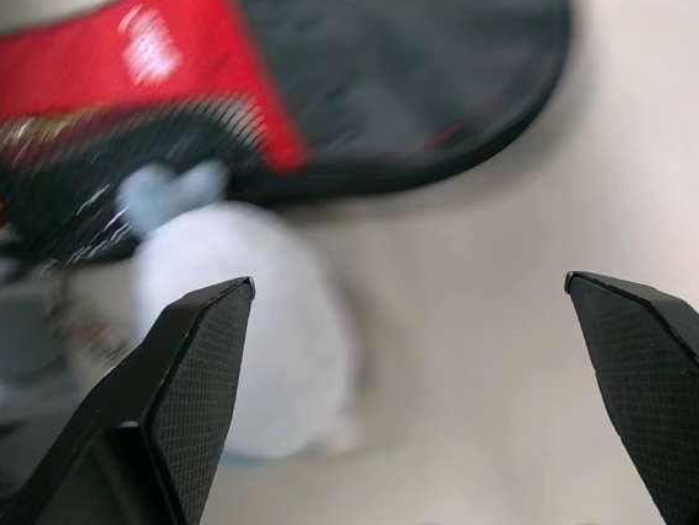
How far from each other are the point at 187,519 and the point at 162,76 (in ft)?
0.589

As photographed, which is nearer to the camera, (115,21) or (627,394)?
(627,394)

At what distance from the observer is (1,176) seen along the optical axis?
196mm

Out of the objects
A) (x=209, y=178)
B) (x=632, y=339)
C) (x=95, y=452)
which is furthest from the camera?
(x=209, y=178)

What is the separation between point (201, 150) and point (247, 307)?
0.354ft

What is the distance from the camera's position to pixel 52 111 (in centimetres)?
19.8

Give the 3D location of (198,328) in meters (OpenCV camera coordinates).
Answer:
(-0.023, 0.010, 0.075)

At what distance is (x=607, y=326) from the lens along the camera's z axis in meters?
0.090

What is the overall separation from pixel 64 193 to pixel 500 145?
0.181 m

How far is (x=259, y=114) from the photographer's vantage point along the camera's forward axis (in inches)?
7.81

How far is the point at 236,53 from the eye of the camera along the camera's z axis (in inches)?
7.98

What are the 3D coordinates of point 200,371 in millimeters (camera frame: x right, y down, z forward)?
(-23, 17, 75)

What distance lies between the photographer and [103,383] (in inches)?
2.63

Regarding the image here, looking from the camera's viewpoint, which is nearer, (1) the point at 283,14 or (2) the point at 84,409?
(2) the point at 84,409

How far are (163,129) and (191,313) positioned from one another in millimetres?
139

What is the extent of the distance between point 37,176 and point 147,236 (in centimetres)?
5.8

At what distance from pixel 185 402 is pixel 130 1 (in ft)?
0.651

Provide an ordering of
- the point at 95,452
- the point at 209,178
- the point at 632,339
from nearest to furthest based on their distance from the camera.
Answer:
the point at 95,452
the point at 632,339
the point at 209,178

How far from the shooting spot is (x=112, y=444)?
0.059 metres

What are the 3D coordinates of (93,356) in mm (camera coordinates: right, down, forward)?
(-105, 38, 201)

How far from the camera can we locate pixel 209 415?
78 millimetres

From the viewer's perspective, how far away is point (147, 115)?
0.195 metres
